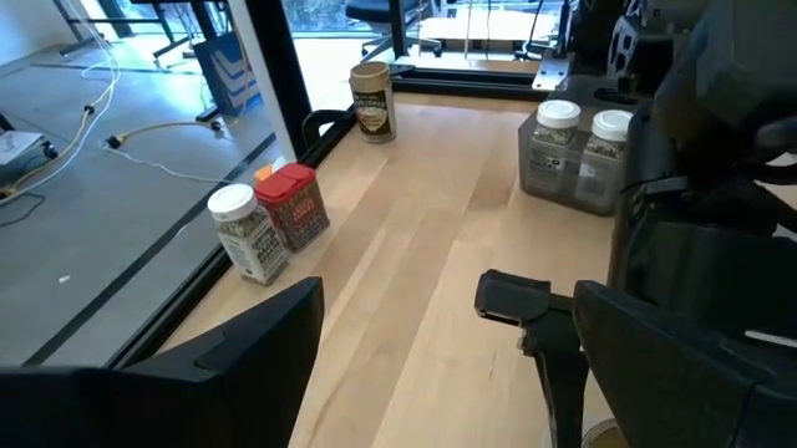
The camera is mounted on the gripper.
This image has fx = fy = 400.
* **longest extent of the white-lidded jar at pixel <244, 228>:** 0.11 metres
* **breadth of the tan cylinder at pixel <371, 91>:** 0.06 metres
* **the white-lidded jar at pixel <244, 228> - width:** 0.05 metres
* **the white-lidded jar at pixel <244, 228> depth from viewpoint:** 0.40 metres
